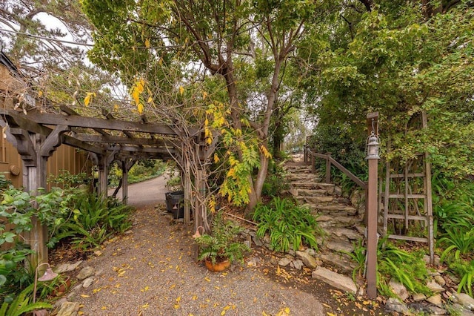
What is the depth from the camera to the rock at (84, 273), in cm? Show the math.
Edge pixels: (76, 277), (93, 268)
Physical size parallel to the image plane ~ 27.9 cm
Size in the image = sqrt((93 - 76)**2 + (277 - 268)**2) = 19 px
Focal length ~ 190 px
Depth = focal length * physical size / size in the image = 190 * 27.9 / 19 = 279.0 cm
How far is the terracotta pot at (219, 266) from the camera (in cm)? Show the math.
Edge pixels: (205, 265), (230, 265)
Physical size parallel to the image plane ~ 36.7 cm
Size in the image = 230 - 205 = 25 px
Depth = focal length * physical size / size in the image = 190 * 36.7 / 25 = 278.9 cm
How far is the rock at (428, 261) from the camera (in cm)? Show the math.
Edge pixels: (422, 259), (440, 260)
Physical size parallel to the image plane ~ 24.6 cm
Size in the image = sqrt((440 - 422)**2 + (260 - 259)**2) = 18 px
Depth = focal length * physical size / size in the image = 190 * 24.6 / 18 = 259.7 cm
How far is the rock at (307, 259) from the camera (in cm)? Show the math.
Edge pixels: (297, 250), (315, 268)
Physical size parallel to the image plane ~ 40.0 cm
Size in the image = sqrt((315 - 297)**2 + (268 - 250)**2) = 25 px
Depth = focal length * physical size / size in the image = 190 * 40.0 / 25 = 304.0 cm
